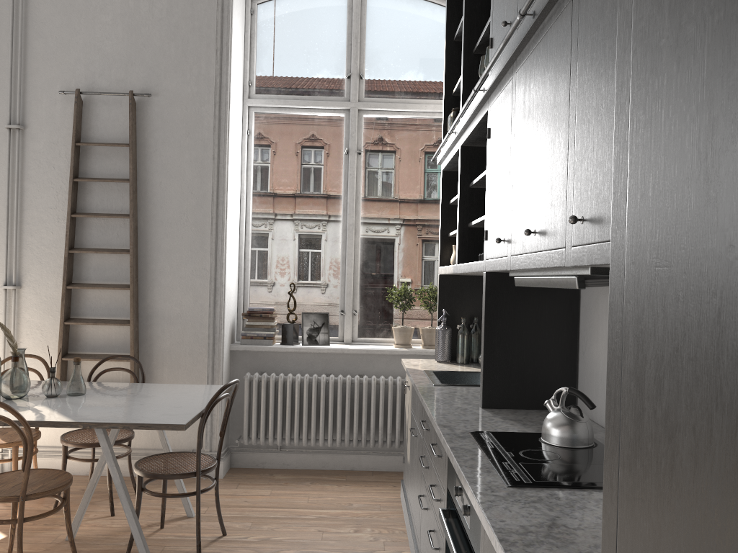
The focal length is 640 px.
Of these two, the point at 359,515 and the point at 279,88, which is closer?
the point at 359,515

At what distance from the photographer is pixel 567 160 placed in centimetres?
166

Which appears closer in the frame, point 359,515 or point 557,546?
point 557,546

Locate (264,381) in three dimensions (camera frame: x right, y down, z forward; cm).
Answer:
(-78, 75, 477)

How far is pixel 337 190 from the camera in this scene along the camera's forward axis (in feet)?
17.0

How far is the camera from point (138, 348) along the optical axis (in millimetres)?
4636

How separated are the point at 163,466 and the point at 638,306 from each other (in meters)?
3.19

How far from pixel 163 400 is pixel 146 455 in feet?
4.39

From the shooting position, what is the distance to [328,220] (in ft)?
17.0

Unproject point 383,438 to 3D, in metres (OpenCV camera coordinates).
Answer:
(0.11, 1.18, 4.79)

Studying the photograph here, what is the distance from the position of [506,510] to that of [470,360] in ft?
9.00

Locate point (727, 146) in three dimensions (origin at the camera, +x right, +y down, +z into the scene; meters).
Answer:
(0.32, -0.12, 0.58)

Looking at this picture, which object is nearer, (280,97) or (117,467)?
(117,467)

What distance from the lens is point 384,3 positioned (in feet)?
17.0

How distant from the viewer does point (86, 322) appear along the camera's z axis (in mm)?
4553

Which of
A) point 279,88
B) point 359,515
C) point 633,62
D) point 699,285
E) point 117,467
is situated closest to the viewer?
point 699,285

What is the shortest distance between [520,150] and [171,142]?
3.22 metres

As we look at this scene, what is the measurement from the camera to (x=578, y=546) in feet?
4.29

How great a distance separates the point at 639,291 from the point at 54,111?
191 inches

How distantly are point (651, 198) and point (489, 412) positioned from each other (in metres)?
2.01

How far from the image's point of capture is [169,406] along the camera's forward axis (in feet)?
11.1

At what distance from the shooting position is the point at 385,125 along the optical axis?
5189 mm

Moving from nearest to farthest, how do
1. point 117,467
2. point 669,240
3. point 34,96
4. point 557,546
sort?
point 669,240, point 557,546, point 117,467, point 34,96
